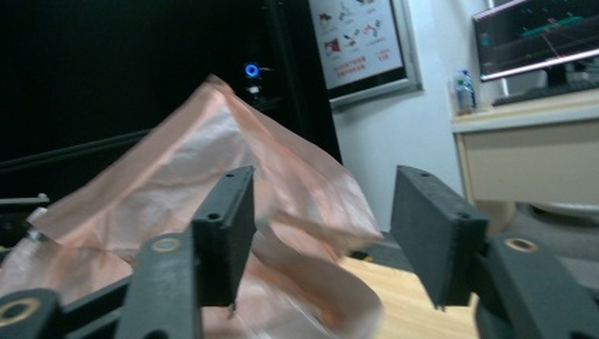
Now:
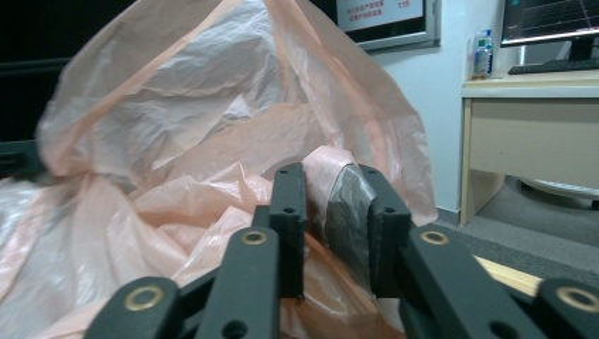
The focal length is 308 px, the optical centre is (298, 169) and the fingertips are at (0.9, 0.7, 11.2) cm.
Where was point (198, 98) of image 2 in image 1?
[190, 183]
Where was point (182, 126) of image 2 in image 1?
[180, 205]
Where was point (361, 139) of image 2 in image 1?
[311, 202]
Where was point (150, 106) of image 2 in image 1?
[155, 193]
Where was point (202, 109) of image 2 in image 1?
[194, 191]
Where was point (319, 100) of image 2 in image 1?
[276, 177]
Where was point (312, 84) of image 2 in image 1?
[270, 166]
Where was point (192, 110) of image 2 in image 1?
[187, 193]
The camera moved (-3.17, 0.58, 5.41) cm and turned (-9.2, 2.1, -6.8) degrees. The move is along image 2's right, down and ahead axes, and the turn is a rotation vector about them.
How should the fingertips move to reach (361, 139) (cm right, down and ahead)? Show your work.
In image 1: (311, 202)
Lens distortion: small
Without the rotation = (311, 202) rotated by (9.2, -2.1, 6.8) degrees = (299, 153)
Disparity in x = 299 - 361 = -62 px
Pixels from centre = 299 - 298 = 1 px
Depth = (focal length × move right - pixels from centre × move ahead) / disparity = (308 × (-3.17) - 1 × 5.41) / (-62) = (-976.36 - 5.41) / (-62) = -981.77 / (-62) = 15.8 cm
Right of the camera = (x - centre x) × depth / focal length = (361 - 298) × 15.8 / 308 = 3.2 cm
Down from the camera = (y - centre y) × depth / focal length = (139 - 169) × 15.8 / 308 = -1.5 cm
From the fingertips = (right, down, depth) - fingertips = (3.2, -1.5, 15.8) - (0.9, 0.7, 11.2) = (2.3, -2.2, 4.6) cm
Between the fingers? no
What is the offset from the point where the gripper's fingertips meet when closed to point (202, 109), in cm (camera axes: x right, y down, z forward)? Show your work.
In image 1: (194, 191)
Lens distortion: small, but there's too little parallax to triangulate reliably
Depth ≈ 19.4 cm
Right of the camera = (x - centre x) × depth / focal length = (202 - 298) × 19.4 / 308 = -6.0 cm
Down from the camera = (y - centre y) × depth / focal length = (109 - 169) × 19.4 / 308 = -3.8 cm
From the fingertips = (right, down, depth) - fingertips = (-6.0, -3.8, 19.4) - (0.9, 0.7, 11.2) = (-6.9, -4.5, 8.2) cm
Between the fingers? no
